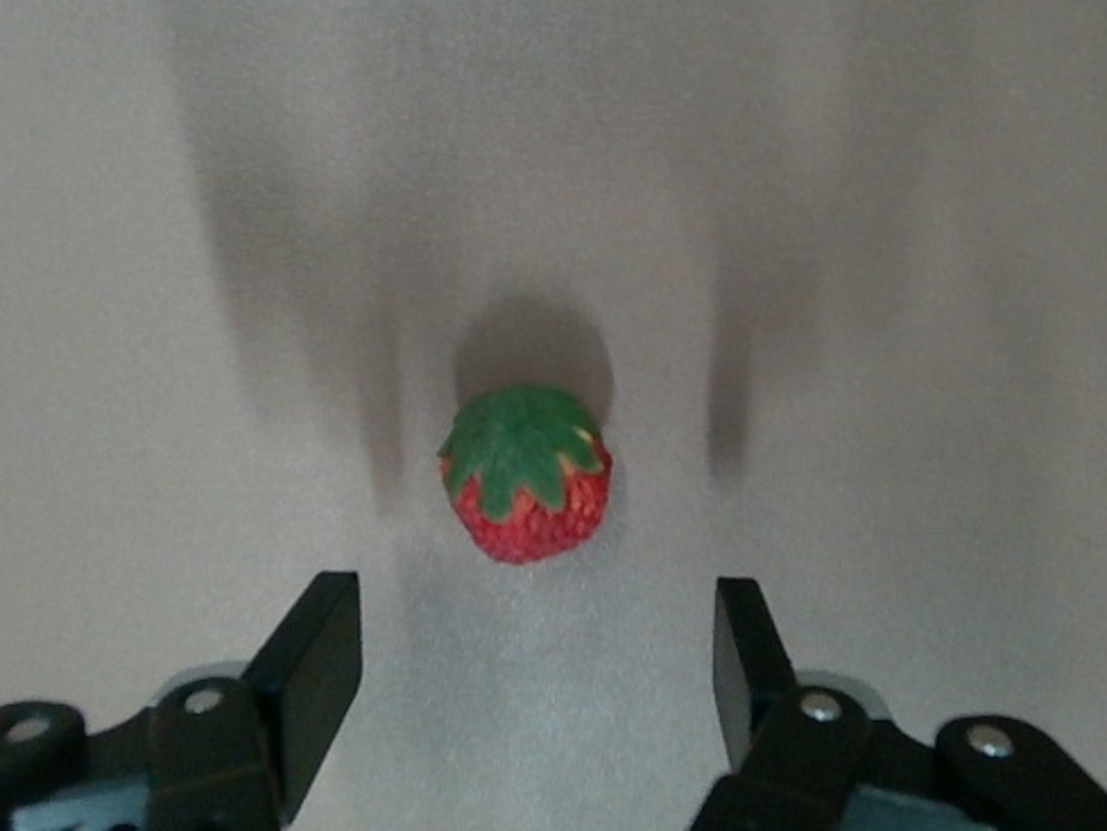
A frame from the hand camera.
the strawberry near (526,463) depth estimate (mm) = 154
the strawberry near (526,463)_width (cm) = 2.9
